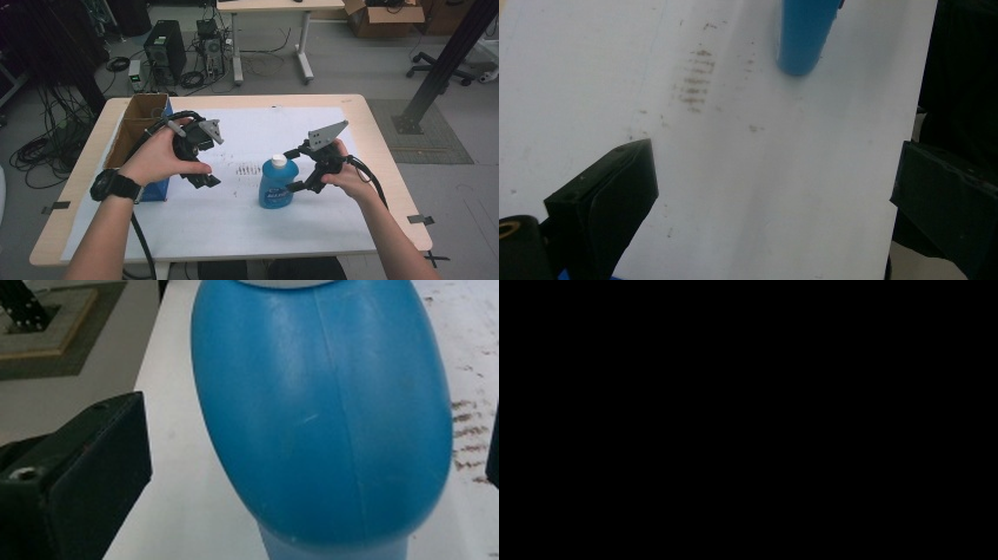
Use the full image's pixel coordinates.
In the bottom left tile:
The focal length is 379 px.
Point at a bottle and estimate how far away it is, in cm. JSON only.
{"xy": [321, 413], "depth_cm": 6.1}
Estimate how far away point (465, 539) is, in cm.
19.9
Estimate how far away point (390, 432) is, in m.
0.062
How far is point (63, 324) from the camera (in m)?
1.521
